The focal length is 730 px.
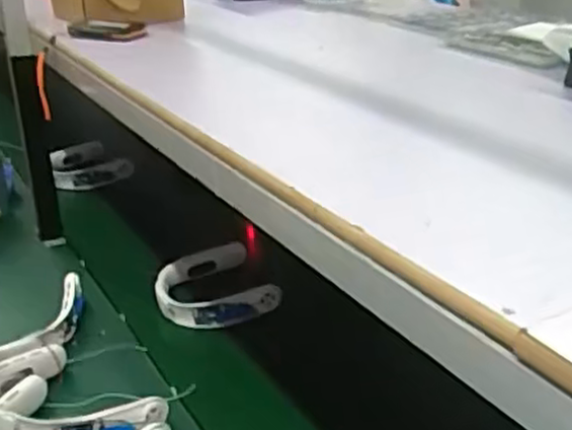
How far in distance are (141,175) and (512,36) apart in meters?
1.018

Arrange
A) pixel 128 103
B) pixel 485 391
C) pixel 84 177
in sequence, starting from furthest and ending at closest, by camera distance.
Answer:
pixel 84 177 → pixel 128 103 → pixel 485 391

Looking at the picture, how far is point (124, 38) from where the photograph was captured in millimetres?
1306

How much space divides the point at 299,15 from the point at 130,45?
0.454m

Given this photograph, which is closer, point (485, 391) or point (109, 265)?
point (485, 391)

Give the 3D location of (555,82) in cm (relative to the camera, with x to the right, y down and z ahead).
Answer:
(37.1, -18.2, 96.9)

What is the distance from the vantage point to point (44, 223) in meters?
1.666

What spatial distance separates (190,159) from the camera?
84.3 centimetres

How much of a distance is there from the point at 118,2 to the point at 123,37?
13.0 centimetres

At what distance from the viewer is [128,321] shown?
4.456 ft

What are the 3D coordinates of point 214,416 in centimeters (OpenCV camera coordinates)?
(-10.1, 28.7, 106.5)

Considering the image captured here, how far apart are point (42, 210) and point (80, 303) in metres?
0.479

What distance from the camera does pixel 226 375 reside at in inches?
45.73

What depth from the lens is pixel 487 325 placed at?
43.6 cm

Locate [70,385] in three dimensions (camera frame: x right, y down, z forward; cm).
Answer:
(-33.1, 26.3, 116.7)

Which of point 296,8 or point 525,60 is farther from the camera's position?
point 296,8

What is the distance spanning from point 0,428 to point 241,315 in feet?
1.500

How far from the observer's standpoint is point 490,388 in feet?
1.457

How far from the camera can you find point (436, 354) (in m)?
0.490

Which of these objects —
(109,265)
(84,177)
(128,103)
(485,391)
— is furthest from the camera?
(84,177)

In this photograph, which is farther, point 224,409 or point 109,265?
point 109,265

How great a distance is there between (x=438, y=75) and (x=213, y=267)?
0.599 meters

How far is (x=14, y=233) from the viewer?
1665 millimetres
